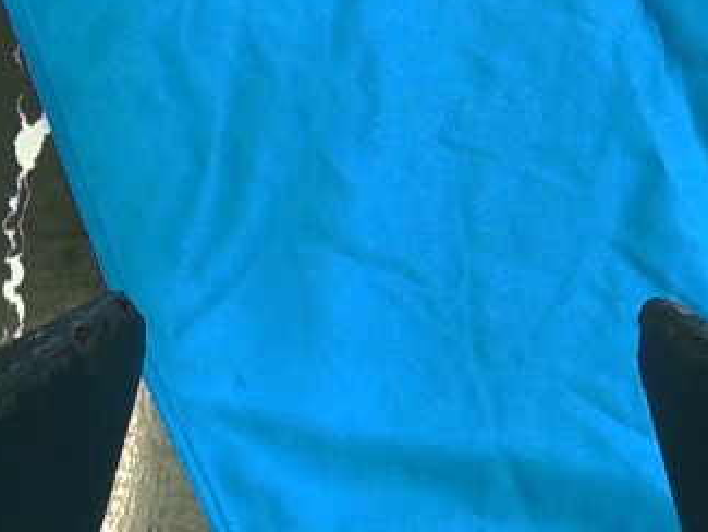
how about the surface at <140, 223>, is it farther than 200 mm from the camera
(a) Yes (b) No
a

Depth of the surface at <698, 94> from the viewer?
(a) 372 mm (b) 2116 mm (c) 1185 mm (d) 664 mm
a

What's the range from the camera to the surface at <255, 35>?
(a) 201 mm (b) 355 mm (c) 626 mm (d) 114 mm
b

